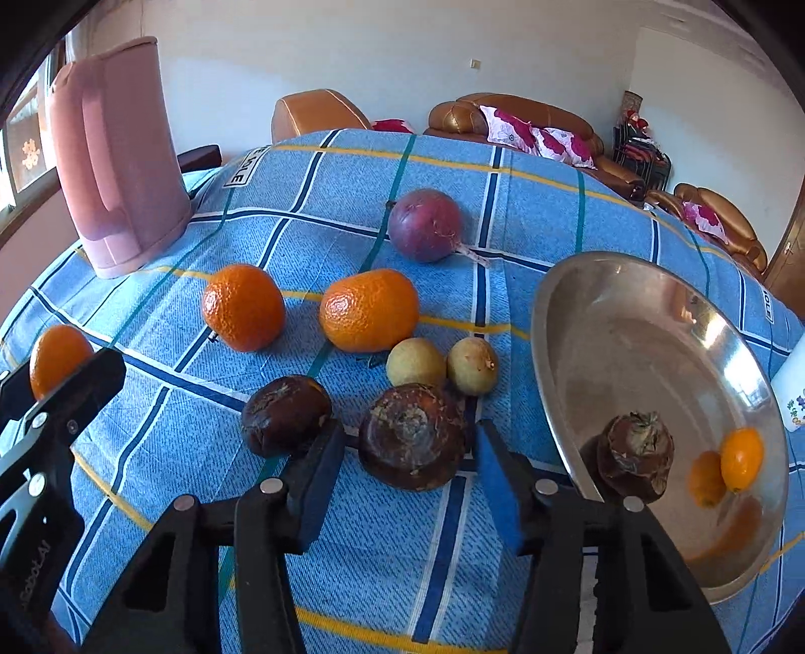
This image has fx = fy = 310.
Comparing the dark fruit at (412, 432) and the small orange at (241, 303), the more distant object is the small orange.
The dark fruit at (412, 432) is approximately 3.8 centimetres in width.
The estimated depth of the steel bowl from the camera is 17.7 centimetres.
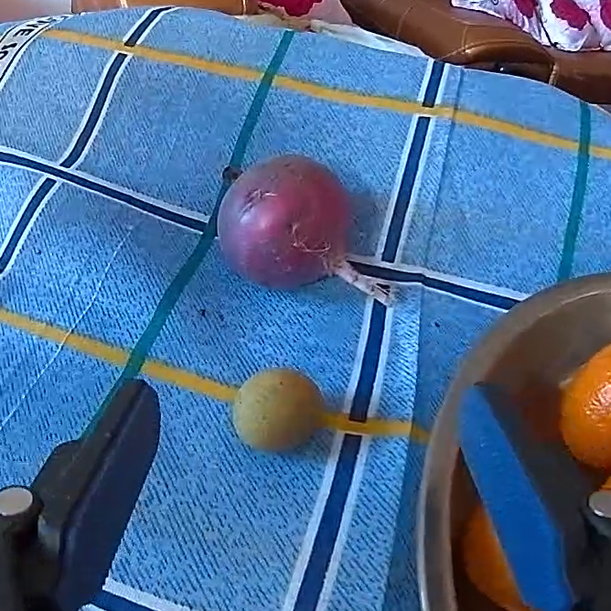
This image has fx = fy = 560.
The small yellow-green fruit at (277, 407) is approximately 2.7 centimetres in width.
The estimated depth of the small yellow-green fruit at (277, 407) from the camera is 15.9 centimetres.
